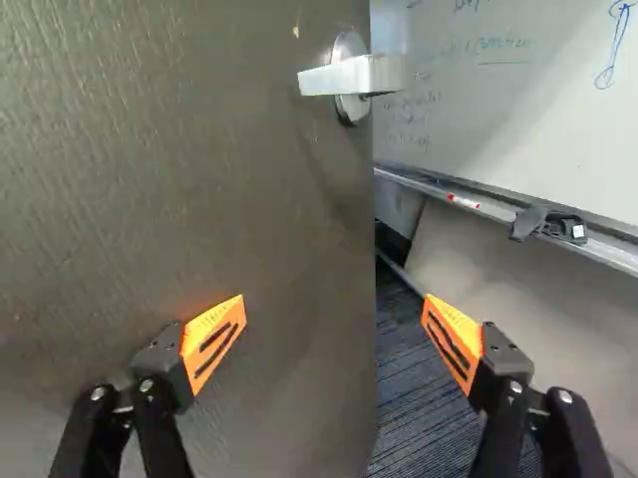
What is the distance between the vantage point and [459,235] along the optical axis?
1.074 meters

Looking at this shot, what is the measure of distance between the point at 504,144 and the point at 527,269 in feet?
1.434

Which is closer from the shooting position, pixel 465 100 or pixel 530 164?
pixel 530 164

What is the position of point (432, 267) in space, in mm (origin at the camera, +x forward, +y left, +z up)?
(1275, -560, -99)

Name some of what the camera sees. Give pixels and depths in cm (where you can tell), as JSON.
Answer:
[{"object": "door", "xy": [179, 179]}, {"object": "silvery handle", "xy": [349, 77]}, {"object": "white board", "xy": [498, 110], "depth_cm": 63.7}]

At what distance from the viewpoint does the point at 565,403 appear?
0.095 metres

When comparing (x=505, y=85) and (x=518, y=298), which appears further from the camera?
(x=518, y=298)

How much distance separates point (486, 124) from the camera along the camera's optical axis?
2.238 ft

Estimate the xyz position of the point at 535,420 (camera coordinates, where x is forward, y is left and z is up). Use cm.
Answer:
(10.1, -9.1, -7.5)

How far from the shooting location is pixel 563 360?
2.417 ft

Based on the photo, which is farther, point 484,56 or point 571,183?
point 484,56

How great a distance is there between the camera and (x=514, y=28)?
545 millimetres

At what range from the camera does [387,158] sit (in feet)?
3.968

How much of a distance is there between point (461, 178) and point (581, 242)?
15.59 inches

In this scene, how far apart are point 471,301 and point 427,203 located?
533mm

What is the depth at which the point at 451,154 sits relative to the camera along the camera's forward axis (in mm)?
830

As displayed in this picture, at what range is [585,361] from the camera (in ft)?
2.232

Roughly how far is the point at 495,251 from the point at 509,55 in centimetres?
62.5
